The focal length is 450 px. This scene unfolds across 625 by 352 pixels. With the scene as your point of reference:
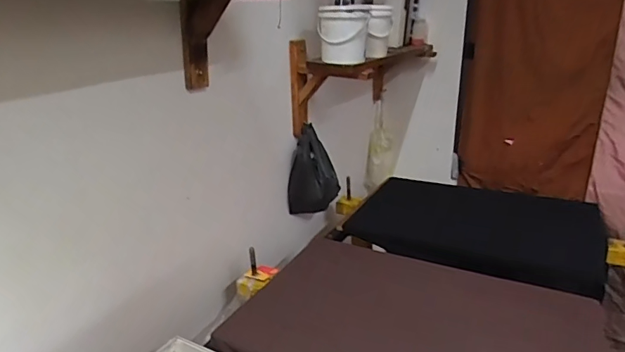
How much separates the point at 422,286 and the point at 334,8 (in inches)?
26.07

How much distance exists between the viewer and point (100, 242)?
0.909 metres

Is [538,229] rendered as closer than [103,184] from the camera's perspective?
No

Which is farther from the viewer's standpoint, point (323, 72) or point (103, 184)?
point (323, 72)

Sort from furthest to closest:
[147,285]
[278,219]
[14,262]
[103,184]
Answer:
1. [278,219]
2. [147,285]
3. [103,184]
4. [14,262]

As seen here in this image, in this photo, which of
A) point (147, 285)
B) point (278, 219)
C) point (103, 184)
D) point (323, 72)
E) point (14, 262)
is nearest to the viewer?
point (14, 262)

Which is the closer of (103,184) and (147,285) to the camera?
(103,184)

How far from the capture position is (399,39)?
4.355 feet

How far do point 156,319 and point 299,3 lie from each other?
0.769 metres

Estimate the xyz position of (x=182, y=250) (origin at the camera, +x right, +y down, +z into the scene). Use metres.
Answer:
(-0.301, 0.172, 1.038)

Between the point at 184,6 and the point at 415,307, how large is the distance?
73.4cm

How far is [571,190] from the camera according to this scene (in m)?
1.567

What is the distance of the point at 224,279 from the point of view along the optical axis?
1.118 meters

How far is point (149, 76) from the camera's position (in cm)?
83.0

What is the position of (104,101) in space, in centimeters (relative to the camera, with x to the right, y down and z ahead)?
(-37.9, -13.7, 81.6)

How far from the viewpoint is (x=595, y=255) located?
1.336m

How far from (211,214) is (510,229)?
876 mm

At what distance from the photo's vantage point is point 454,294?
3.052ft

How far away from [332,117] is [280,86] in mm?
519

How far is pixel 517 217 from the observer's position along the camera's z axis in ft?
4.393

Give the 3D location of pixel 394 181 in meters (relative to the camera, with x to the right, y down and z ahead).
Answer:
(0.259, 0.019, 1.424)

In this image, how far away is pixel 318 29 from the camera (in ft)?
3.382

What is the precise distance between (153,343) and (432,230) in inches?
32.99
